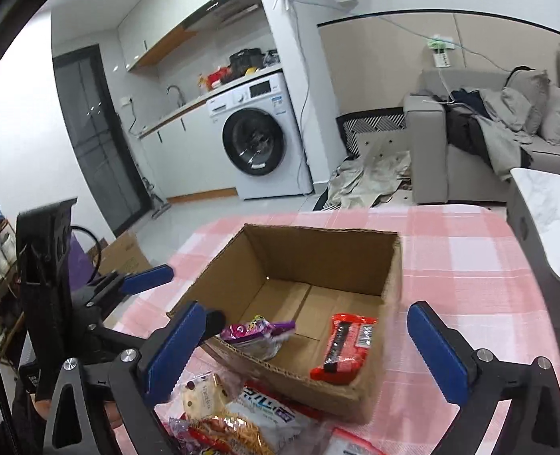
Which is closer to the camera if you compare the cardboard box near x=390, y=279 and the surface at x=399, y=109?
The cardboard box near x=390, y=279.

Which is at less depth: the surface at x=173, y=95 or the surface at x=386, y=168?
The surface at x=386, y=168.

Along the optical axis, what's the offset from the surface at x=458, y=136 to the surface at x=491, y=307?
-0.90m.

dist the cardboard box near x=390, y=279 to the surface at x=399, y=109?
2.40m.

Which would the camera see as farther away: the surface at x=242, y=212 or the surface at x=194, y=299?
The surface at x=242, y=212.

